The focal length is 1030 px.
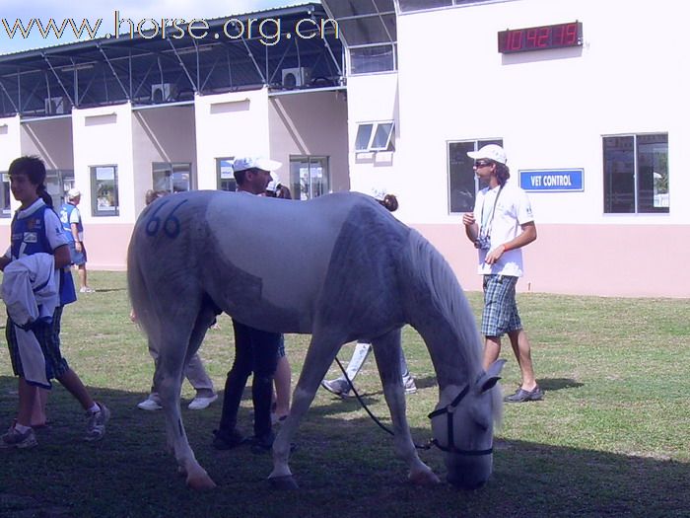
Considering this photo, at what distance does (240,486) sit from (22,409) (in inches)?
74.0

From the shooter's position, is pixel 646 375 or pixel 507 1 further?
pixel 507 1

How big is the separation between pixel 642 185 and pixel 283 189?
8.51 meters

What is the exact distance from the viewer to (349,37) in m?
20.3

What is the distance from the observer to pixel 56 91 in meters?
29.9

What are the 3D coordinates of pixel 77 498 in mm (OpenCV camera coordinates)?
(-1463, 1309, 5621)

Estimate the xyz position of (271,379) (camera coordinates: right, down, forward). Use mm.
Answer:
(-486, 796, 6805)

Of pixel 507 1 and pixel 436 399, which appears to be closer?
pixel 436 399

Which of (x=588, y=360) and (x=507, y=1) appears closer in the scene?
(x=588, y=360)

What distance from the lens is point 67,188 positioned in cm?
2969

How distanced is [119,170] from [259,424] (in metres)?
20.4

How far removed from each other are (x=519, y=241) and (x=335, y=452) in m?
2.48

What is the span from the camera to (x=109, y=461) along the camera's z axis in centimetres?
646

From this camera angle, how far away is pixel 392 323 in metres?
5.71

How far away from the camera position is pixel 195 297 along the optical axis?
6.08 meters

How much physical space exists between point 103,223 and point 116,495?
2137 cm

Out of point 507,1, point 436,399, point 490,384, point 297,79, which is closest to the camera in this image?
point 490,384

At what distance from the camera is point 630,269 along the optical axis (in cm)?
1652

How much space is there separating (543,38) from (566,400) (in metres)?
10.1

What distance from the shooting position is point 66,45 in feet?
87.6

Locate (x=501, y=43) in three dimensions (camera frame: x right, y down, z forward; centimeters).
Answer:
(267, -367, 1755)

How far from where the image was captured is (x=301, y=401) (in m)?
5.78

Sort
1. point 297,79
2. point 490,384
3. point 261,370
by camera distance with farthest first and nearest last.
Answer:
point 297,79, point 261,370, point 490,384
